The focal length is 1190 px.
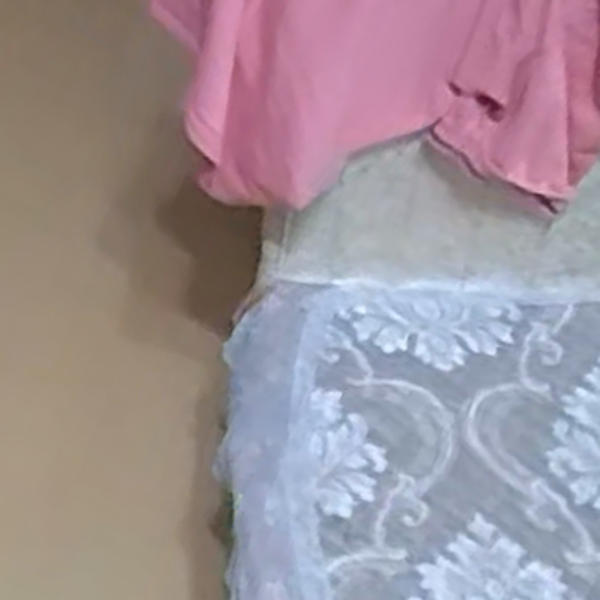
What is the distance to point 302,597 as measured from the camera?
93.4cm

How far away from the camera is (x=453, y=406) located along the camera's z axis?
3.532 feet

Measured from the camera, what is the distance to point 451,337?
1.119 metres

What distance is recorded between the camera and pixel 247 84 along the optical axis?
0.955 meters

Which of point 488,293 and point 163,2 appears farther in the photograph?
point 488,293

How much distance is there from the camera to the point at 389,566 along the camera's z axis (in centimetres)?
95.4

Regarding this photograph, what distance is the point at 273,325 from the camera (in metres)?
1.135

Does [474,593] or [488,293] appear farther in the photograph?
[488,293]

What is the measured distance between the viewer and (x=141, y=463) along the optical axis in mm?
1932

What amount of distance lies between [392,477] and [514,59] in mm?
372

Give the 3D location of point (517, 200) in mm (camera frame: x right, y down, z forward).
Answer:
(200, -93, 1119)

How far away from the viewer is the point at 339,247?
3.774ft

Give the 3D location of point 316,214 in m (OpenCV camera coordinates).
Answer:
(0.015, -0.083, 1.144)

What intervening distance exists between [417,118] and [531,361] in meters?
0.276

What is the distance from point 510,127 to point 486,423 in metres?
0.260

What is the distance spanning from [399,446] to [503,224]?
24.0cm

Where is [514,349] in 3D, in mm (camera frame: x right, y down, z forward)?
(197, 45, 1127)

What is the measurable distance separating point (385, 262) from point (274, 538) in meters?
0.313

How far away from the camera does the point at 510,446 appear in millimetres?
1047

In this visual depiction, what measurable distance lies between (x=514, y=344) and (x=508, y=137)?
0.200m
